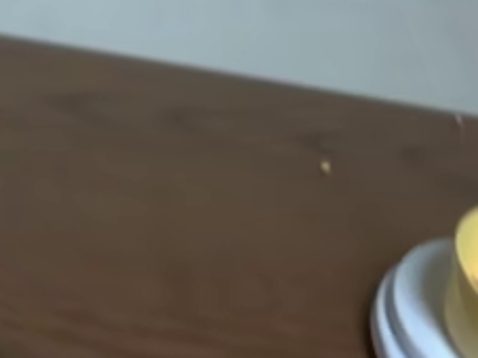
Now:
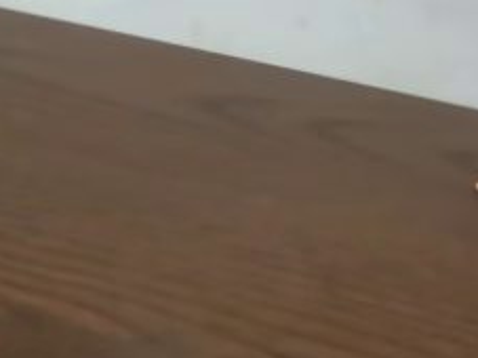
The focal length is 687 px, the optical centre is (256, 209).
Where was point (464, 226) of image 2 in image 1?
[310, 208]
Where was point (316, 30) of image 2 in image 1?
[162, 19]
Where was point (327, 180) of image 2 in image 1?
[177, 172]
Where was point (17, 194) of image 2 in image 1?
out of view
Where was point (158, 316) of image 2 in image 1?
[6, 329]
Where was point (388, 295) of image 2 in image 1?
[238, 283]
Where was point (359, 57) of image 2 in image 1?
[206, 45]
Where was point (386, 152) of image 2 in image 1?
[235, 139]
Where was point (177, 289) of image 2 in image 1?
[26, 298]
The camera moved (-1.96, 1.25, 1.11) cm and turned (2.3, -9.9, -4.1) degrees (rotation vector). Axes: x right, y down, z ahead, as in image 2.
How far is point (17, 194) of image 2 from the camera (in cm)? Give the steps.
Match in image 1: out of view, so can't triangulate
Estimated depth ~ 38.7 cm
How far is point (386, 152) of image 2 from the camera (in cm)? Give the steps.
Match in image 1: (235, 139)
Lens distortion: small
Without the rotation = (235, 139) rotated by (-2.3, 9.9, 4.1) degrees = (358, 169)
Disparity in x = 358 - 386 = -28 px
Pixels from centre = 358 - 256 = 102 px
Depth = (focal length * move right - pixels from centre * move ahead) / disparity = (687 * (-1.96) - 102 * 1.11) / (-28) = (-1346.52 - 113.22) / (-28) = -1459.74 / (-28) = 52.1 cm
